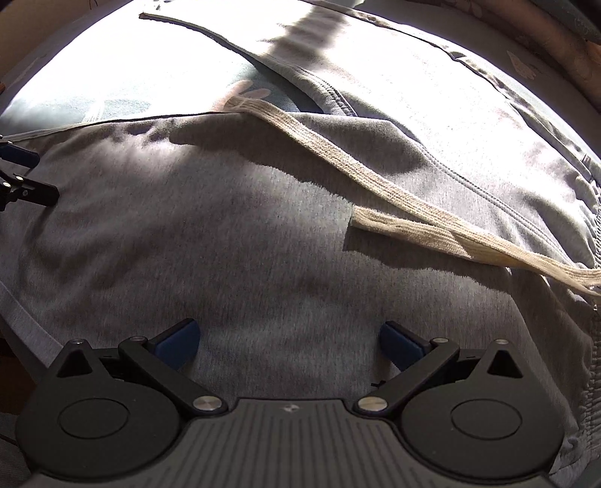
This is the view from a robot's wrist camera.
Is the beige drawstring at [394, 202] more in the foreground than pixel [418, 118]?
Yes

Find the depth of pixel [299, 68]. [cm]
21.5 cm

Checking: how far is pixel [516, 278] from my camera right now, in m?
0.143 m

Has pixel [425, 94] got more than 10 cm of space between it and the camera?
Yes

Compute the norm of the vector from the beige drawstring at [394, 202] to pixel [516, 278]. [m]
0.102 m

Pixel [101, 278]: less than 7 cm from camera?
No

